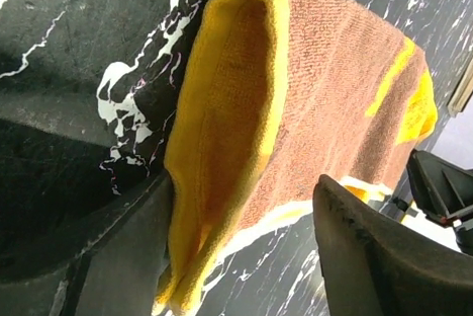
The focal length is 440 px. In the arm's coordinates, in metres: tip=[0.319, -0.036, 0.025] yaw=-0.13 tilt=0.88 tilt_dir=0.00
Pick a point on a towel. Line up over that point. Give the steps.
Towel: at (306, 82)
Spot straight below the gripper: (236, 181)
Offset right in the image ~ 0.061 m
Offset up in the image ~ -0.001 m
Image right, in the arm's axes = (cos(yaw), sin(yaw)) = (cos(-0.13), sin(-0.13)) = (0.992, -0.130)
Image up, in the arm's axes = (-sin(yaw), cos(yaw)) = (0.130, 0.992)
Move = offset right * image right + offset up * image up = 0.061 * (0.992, -0.130) + (-0.001) * (0.130, 0.992) = (0.060, -0.009) m
Target = tip + move = (0.319, -0.036) + (0.060, -0.009) = (0.379, -0.045) m
Distance to move = sqrt(0.060**2 + (-0.009)**2) = 0.061 m
Lined up already (within 0.02 m)? 0.061 >= 0.02, so no
